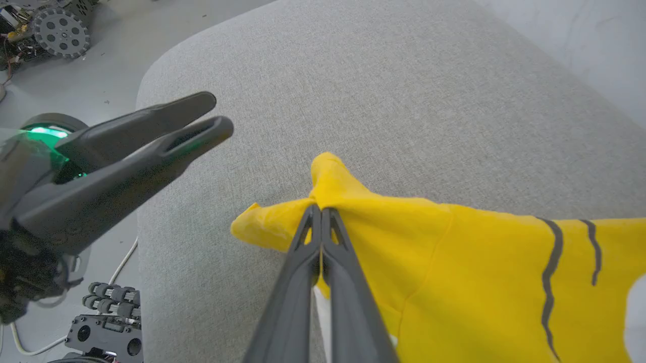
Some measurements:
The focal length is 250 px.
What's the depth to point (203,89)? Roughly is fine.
approx. 30 centimeters

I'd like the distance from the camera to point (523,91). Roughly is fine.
approx. 22 centimeters

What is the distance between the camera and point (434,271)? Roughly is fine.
approx. 13 centimeters

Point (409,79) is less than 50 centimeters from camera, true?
yes

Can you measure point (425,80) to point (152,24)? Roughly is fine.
approx. 160 centimeters

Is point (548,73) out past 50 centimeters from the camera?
no

